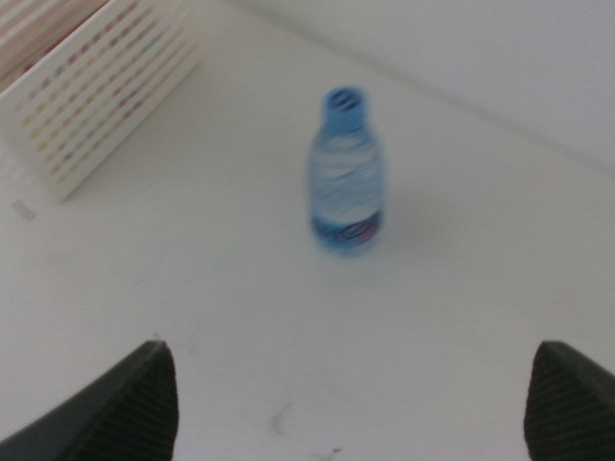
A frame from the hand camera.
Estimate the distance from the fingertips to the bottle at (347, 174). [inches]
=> 12.8 inches in a straight line.
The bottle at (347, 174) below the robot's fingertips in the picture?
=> No.
